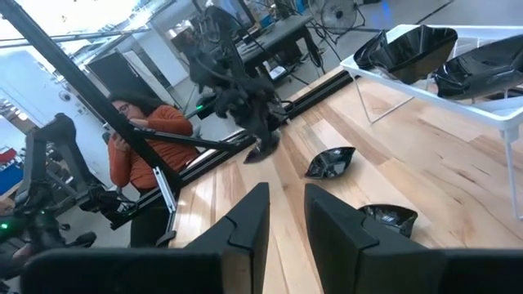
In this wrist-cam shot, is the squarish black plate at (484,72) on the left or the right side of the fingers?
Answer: Right
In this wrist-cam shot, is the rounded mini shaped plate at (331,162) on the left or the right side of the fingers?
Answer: Right
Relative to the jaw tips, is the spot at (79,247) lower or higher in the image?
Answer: Lower
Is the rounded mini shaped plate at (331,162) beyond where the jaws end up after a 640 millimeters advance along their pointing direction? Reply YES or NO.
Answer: NO
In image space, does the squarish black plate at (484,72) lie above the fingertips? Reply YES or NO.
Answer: YES
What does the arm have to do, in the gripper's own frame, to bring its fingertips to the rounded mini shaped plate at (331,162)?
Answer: 4.8 inches right, 5.8 inches down and 14.5 inches forward
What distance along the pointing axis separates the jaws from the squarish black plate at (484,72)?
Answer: Approx. 6.8 inches
